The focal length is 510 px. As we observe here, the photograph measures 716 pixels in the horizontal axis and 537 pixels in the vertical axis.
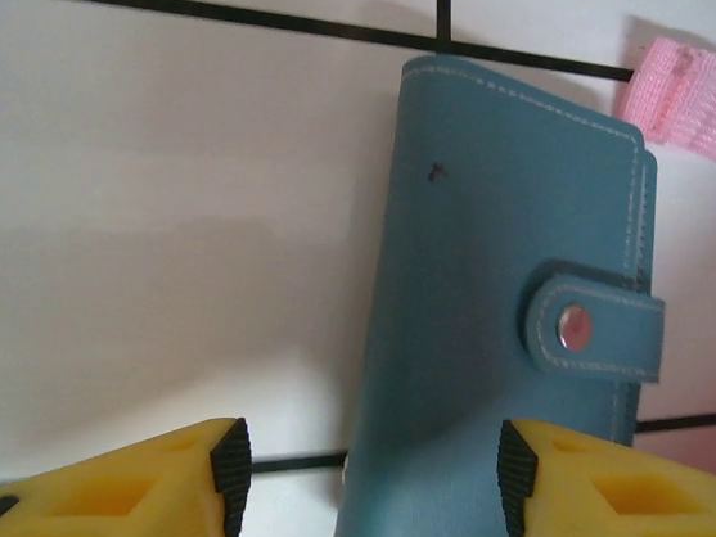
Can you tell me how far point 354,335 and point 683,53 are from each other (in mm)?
116

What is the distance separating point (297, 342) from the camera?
0.377 ft

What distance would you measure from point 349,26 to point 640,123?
0.085 metres

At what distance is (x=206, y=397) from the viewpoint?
10.9cm

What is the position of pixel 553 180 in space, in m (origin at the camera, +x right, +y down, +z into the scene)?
(0.043, -0.020, 0.112)

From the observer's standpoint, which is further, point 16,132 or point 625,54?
point 625,54

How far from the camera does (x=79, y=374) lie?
0.103 m

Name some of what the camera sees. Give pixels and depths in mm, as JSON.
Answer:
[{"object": "pink webbing strap", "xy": [710, 108], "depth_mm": 140}, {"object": "blue wallet", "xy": [498, 308], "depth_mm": 109}]

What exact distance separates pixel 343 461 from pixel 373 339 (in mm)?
33

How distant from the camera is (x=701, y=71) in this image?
135 mm

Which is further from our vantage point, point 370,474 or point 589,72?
point 589,72

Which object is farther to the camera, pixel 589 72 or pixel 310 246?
pixel 589 72

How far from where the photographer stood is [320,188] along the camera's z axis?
0.382 feet

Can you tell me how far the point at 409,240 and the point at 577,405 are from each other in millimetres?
58

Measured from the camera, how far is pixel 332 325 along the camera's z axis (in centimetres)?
11.7

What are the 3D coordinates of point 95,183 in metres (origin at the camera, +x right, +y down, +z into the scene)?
(-0.053, -0.017, 0.103)

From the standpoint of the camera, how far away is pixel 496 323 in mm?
109

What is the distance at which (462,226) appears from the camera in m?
0.105
